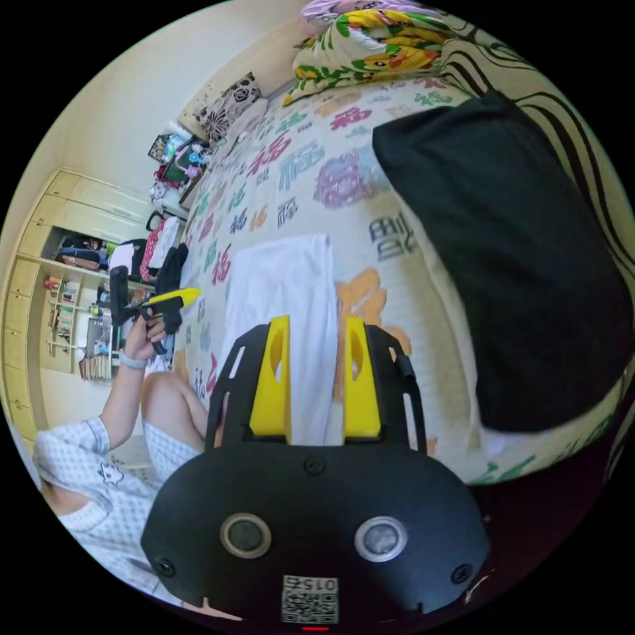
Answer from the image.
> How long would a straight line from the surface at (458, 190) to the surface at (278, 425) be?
0.191 metres.
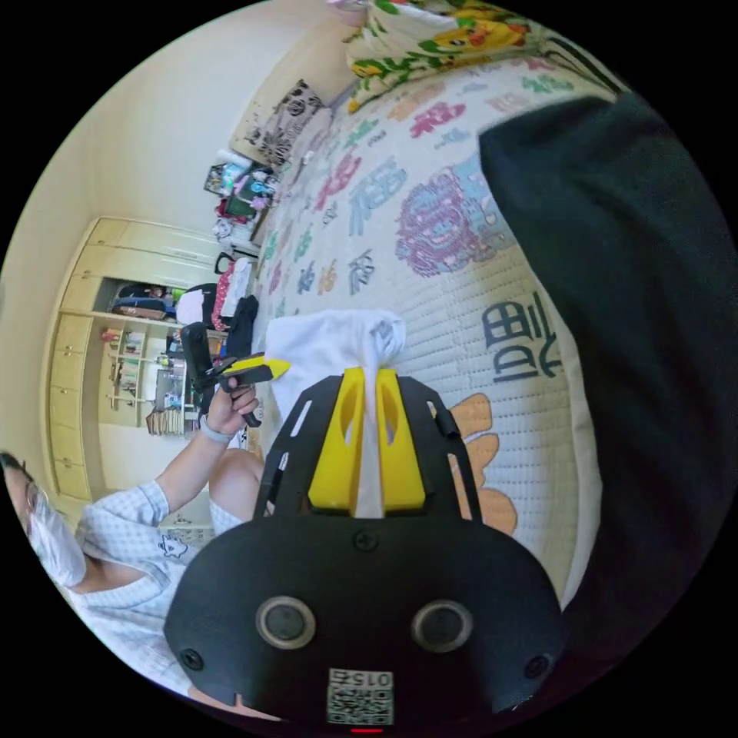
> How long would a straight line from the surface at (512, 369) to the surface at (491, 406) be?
0.030 metres.
